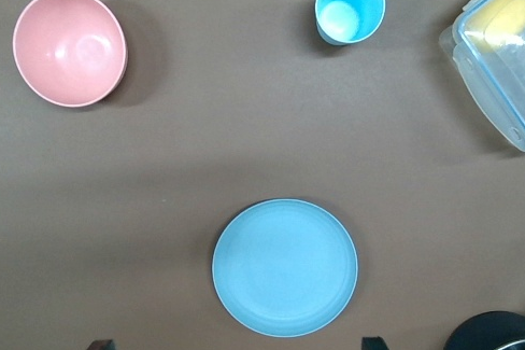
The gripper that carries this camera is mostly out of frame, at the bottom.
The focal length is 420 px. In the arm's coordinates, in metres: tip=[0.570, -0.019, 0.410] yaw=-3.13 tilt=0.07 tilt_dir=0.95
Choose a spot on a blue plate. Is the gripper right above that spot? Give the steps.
Blue plate: at (285, 255)
Going straight down, the gripper lands at: (269, 184)
Error right in the picture ≈ 0.022 m
Error up in the picture ≈ -0.101 m
Picture right, in the arm's axes = (cos(yaw), sin(yaw)) = (cos(-3.13), sin(-3.13)) = (-1.000, -0.012)
Picture up, in the arm's axes = (-sin(yaw), cos(yaw)) = (0.012, -1.000)
Move = error right × picture right + error up × picture up = 0.022 × (-1.000, -0.012) + (-0.101) × (0.012, -1.000) = (-0.023, 0.101) m
Target = tip + move = (0.570, -0.019) + (-0.023, 0.101) = (0.547, 0.082) m
Length of the move = √((-0.023)² + 0.101²) = 0.104 m
Lined up (within 0.02 m)? 0.104 ≥ 0.02, so no
